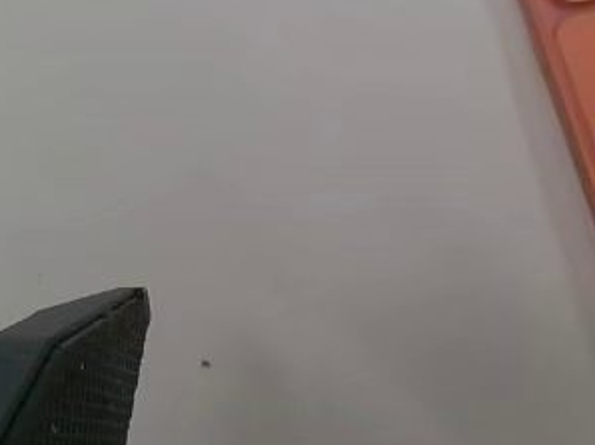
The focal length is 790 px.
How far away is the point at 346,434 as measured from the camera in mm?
132

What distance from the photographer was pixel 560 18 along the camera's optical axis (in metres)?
0.189

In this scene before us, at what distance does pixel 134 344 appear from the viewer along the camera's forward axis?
0.323 ft

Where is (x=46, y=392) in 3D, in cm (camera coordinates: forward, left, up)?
(7.1, 2.2, -1.5)

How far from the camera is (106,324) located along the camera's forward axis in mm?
88

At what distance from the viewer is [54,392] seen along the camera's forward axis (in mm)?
72

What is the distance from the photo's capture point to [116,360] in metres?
0.092

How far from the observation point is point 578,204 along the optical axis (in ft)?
0.514

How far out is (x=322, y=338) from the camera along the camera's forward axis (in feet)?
0.476

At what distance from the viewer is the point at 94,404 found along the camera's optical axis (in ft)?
0.273

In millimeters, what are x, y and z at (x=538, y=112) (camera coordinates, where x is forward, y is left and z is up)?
(178, -55, 25)

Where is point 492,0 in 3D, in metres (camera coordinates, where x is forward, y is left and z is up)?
(0.207, -0.052, 0.059)
